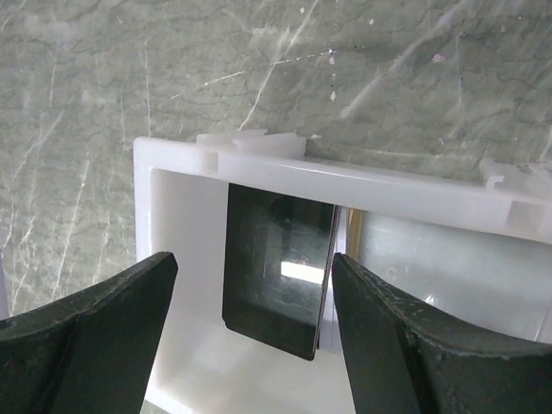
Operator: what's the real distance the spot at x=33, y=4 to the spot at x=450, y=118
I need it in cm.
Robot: 27.8 centimetres
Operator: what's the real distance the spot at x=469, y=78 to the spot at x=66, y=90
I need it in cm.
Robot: 25.1 centimetres
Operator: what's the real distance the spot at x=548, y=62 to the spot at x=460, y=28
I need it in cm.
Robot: 3.4 centimetres
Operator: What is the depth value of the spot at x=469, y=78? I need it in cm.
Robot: 15.5 centimetres
